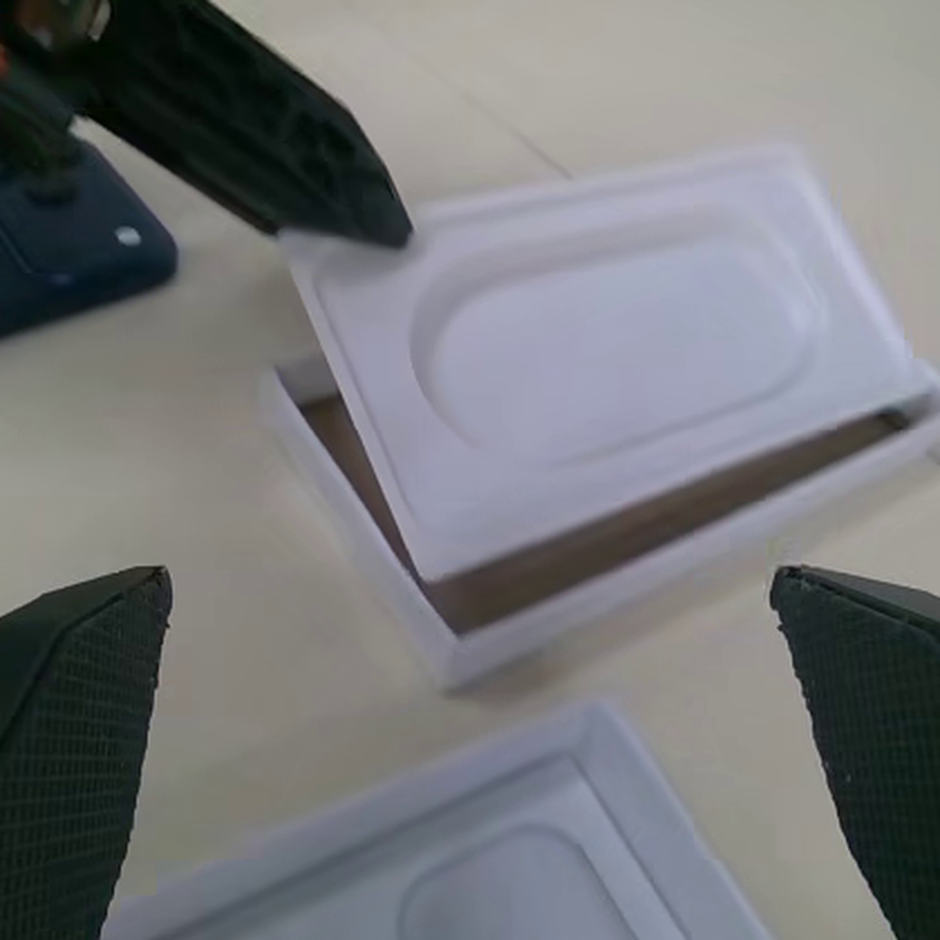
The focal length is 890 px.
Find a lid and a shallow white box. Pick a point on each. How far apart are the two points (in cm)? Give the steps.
Lid: at (578, 348), depth ≈ 21.2 cm
Shallow white box: at (520, 907), depth ≈ 15.3 cm
Difference in the image plane ≈ 11.2 cm
Depth difference = 21.2 - 15.3 = 5.9 cm
Straight-line distance = sqrt(difference in the image plane^2 + depth difference^2) = sqrt(11.2^2 + 5.9^2) = 12.7 cm
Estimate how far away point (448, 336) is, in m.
0.204
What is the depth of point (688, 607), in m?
0.191
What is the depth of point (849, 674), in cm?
8.6
